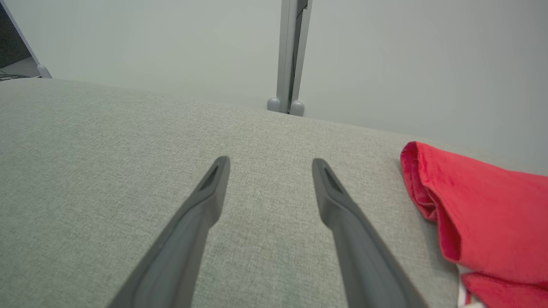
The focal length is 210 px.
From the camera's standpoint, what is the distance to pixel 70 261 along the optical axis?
5.50 inches

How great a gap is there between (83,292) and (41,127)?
25.3 cm

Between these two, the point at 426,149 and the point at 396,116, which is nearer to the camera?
the point at 426,149

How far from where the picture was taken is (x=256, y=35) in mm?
504

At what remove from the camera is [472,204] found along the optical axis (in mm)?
163

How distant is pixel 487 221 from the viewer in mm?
149

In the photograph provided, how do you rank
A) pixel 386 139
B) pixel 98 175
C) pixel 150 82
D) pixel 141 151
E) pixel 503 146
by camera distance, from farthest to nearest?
pixel 150 82, pixel 503 146, pixel 386 139, pixel 141 151, pixel 98 175

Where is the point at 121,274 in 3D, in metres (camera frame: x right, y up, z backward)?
(-0.102, -0.083, -0.136)

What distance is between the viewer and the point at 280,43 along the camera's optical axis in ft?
1.657

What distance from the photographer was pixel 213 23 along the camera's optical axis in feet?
1.681

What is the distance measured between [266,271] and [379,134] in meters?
0.248

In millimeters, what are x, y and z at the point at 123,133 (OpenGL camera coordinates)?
(-183, 22, -253)

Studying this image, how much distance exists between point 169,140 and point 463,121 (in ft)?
2.127

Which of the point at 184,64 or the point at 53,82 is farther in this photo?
the point at 184,64

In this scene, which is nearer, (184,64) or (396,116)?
(396,116)

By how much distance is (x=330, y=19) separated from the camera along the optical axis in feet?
1.465

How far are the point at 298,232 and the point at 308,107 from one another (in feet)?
1.565

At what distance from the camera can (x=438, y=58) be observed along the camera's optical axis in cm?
43.4

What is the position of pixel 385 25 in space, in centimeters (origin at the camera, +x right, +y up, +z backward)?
(23.6, 26.2, -42.5)

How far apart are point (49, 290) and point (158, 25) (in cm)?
62.8

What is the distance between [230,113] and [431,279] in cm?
28.8

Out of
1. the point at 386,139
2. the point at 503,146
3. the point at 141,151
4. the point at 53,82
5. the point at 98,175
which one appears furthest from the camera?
the point at 503,146

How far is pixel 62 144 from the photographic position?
0.761ft
